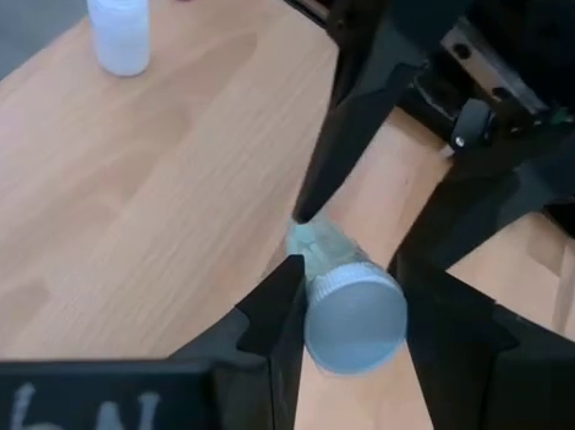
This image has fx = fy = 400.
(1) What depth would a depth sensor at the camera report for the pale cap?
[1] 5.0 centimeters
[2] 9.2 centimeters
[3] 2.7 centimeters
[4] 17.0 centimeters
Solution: [2] 9.2 centimeters
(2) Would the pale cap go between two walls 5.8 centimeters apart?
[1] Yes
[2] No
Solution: [1] Yes
